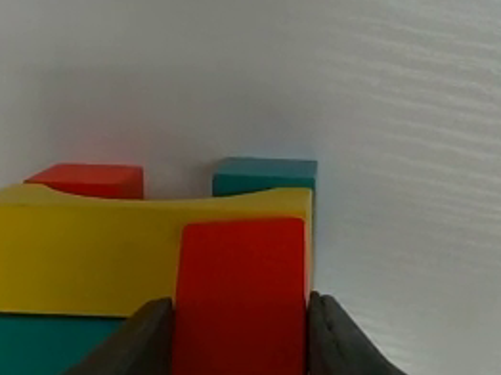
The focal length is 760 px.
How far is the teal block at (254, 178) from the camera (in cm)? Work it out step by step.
Physical span ≈ 2.5 cm
Edges: (213, 175), (316, 183)
Span in pixels = sqrt((316 - 213)^2 + (183 - 175)^2) = 103 px
Depth = focal length * physical span / span in pixels = 760 * 2.5 / 103 = 18.4 cm
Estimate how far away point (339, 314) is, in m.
0.132
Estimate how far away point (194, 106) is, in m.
0.204
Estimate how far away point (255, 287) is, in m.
0.153
